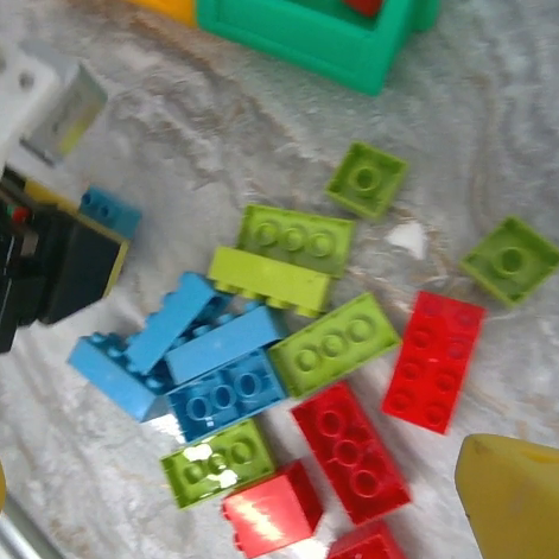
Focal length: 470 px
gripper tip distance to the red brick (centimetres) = 15.8
